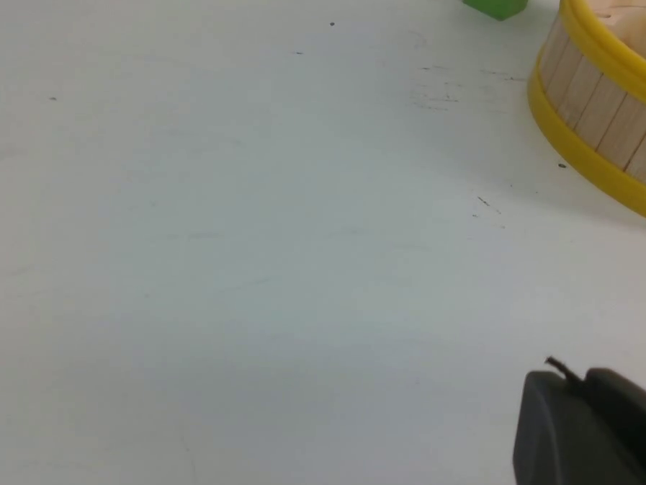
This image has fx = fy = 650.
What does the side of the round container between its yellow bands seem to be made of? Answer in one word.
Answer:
Wood
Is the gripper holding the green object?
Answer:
No, it isn't.
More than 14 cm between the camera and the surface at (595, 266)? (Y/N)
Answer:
Y.
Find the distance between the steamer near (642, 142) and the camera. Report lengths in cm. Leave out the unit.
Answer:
31.4
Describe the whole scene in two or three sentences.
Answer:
A pale, scuffed tabletop fills most of the view and is largely empty. A round container with yellow rims is partly visible at the upper right, with a bit of a green object near it at the top edge. Dark gripper fingers show in the lower right corner.
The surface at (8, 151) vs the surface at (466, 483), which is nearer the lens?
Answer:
surface at (466, 483)
